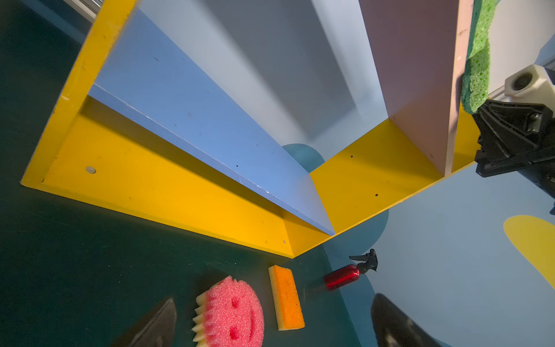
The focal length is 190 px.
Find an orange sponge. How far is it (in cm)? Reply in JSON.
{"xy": [284, 289], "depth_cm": 40.7}
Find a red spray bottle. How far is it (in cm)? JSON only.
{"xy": [349, 272], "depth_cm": 61.5}
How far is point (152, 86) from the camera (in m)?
0.194
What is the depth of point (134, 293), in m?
0.219
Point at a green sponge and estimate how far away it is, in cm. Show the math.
Pixel: (477, 69)
Edge pixels: (467, 55), (489, 57)
Apparent size = √((489 − 467)² + (57 − 55)²) = 22 px
True size ≈ 2.2 cm
Distance from the camera = focal length × true size ÷ apparent size = 190 × 2.2 ÷ 22 = 19.0 cm
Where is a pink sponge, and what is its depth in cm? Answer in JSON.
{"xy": [230, 318], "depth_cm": 25.5}
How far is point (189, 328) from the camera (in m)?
0.247
